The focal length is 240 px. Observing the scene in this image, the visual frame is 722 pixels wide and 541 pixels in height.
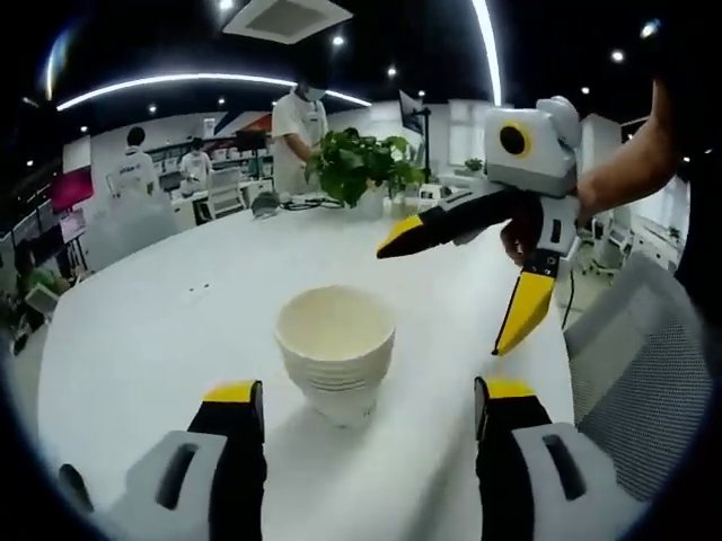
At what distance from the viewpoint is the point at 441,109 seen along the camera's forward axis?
14.980ft

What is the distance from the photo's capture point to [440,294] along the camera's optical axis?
38.0 centimetres

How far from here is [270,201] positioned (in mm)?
872

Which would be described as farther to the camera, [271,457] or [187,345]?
[187,345]

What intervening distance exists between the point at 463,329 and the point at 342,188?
589 millimetres

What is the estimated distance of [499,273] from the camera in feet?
1.452

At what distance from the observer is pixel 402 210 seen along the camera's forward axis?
77.7cm

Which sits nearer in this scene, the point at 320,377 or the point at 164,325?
the point at 320,377

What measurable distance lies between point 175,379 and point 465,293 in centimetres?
45.0

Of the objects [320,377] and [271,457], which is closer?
[320,377]

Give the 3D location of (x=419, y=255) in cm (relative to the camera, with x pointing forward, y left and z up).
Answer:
(52.6, -11.8, 3.4)

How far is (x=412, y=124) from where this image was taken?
1.881 metres

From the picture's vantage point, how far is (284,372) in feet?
0.777

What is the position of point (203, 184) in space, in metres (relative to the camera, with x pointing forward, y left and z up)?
(2.971, 2.591, 1.370)

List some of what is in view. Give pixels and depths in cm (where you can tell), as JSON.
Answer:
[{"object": "white table", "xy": [147, 327]}, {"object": "leafy potted plant", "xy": [361, 163], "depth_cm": 65.2}]

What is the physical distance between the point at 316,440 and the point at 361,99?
21.742 ft

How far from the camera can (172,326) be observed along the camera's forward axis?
0.283 metres

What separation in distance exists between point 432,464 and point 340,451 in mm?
79
